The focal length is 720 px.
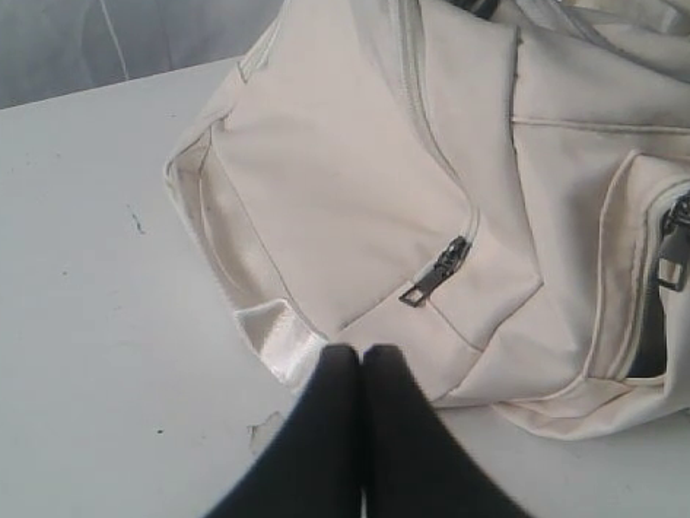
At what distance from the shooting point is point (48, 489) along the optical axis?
0.314m

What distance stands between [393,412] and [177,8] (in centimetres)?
72.5

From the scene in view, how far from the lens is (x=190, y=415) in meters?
0.339

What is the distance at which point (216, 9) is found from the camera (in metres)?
0.753

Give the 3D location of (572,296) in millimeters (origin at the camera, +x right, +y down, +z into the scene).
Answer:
(82, 14, 262)

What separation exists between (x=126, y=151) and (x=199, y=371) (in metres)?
0.278

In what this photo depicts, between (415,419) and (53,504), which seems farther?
(53,504)

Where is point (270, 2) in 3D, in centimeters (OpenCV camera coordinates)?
(-8.2, -28.2, 77.2)

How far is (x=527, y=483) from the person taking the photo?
295 millimetres

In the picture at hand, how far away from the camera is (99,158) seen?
567 mm

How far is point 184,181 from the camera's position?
1.306 ft

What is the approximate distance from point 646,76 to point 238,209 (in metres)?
0.206

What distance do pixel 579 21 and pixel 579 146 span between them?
6.9 cm

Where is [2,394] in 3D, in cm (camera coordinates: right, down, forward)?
(-16.8, 6.6, 36.3)

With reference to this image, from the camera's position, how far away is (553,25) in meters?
0.282

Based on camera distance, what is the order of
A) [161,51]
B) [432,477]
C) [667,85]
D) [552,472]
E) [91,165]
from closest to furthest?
[432,477]
[667,85]
[552,472]
[91,165]
[161,51]

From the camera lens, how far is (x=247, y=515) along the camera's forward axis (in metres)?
0.073

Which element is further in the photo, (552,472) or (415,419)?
(552,472)

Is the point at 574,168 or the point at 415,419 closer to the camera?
the point at 415,419

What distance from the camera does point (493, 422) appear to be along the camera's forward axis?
0.318 metres

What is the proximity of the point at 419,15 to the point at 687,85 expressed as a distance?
0.318 ft

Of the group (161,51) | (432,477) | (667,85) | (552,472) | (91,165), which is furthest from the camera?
(161,51)

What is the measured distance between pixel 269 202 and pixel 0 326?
17.2 cm
